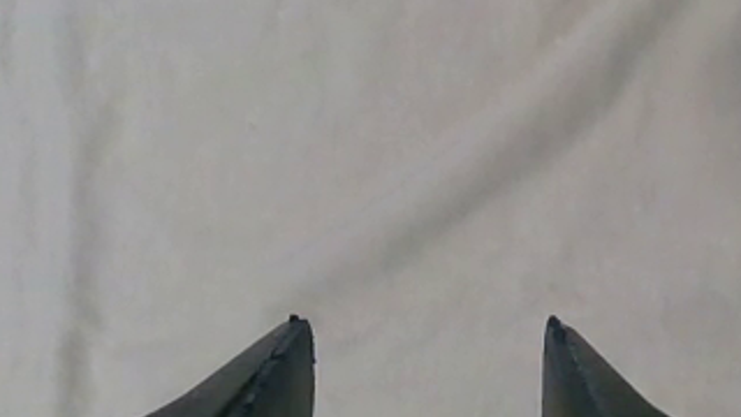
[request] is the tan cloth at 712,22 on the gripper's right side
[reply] yes
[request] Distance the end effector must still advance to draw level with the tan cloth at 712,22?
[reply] 13.6 cm
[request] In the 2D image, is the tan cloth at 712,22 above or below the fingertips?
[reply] above
